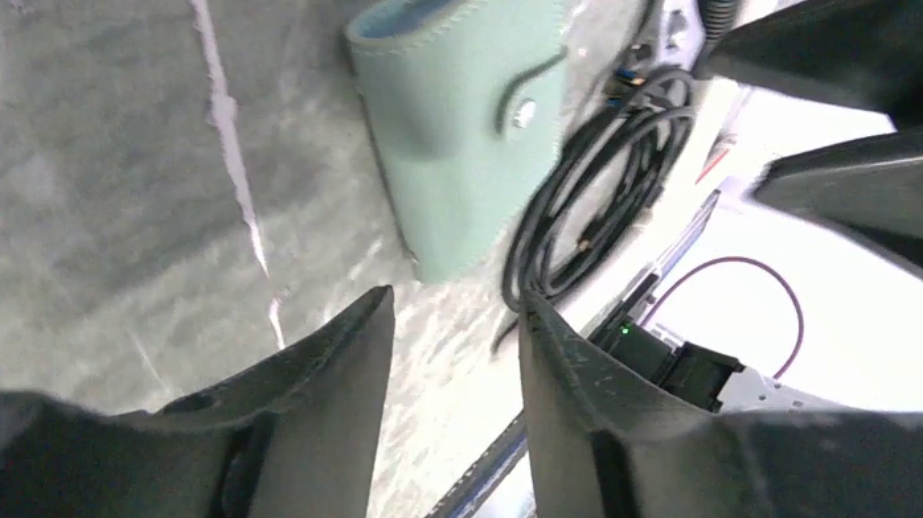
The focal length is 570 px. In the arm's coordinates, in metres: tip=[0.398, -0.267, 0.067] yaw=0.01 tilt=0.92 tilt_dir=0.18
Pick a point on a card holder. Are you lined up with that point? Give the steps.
Card holder: pixel (456, 50)
Spot straight below the gripper: (329, 220)
Error right in the picture ≈ 0.030 m
Error up in the picture ≈ 0.051 m
Picture right, in the arm's axes = (cos(yaw), sin(yaw)) = (cos(0.01), sin(0.01)) = (1.000, 0.010)
Picture up, in the arm's axes = (-sin(yaw), cos(yaw)) = (-0.010, 1.000)
Move = error right · picture right + error up · picture up = 0.030 · (1.000, 0.010) + 0.051 · (-0.010, 1.000) = (0.029, 0.051) m
Target = tip + move = (0.398, -0.267) + (0.029, 0.051) = (0.427, -0.216) m
Distance to move = √(0.029² + 0.051²) = 0.059 m
Lined up (within 0.02 m)? 0.059 ≥ 0.02, so no
